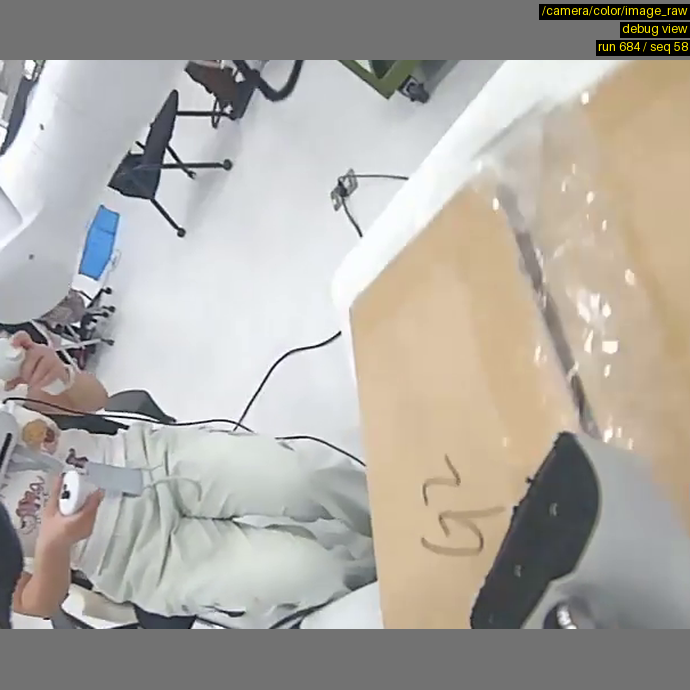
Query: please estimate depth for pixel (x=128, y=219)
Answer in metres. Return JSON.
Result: {"result_m": 4.58}
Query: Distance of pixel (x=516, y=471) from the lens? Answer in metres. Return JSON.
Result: {"result_m": 0.22}
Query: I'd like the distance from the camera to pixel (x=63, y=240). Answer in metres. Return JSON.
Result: {"result_m": 0.46}
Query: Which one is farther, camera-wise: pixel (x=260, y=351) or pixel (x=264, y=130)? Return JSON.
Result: {"result": "pixel (x=264, y=130)"}
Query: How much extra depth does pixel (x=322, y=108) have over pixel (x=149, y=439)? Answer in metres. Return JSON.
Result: {"result_m": 1.45}
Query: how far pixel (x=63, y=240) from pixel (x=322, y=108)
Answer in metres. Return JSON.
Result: {"result_m": 2.19}
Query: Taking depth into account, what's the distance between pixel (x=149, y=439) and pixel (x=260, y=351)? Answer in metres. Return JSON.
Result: {"result_m": 1.09}
